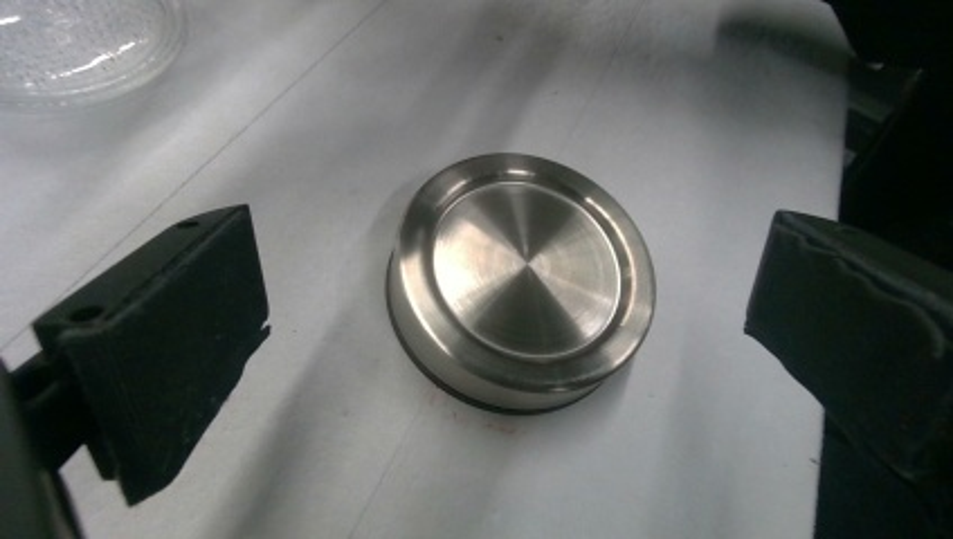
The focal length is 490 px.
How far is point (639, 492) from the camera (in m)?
0.127
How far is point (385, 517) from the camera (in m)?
0.112
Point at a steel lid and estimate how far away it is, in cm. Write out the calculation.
Pixel: (520, 279)
Opposite edges: (396, 249), (649, 321)
Apparent size = √((649 − 396)² + (321 − 249)²) = 263 px
Actual size ≈ 7.0 cm
Depth = focal length × actual size ÷ apparent size = 490 × 7.0 ÷ 263 = 13.0 cm
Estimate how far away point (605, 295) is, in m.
0.131
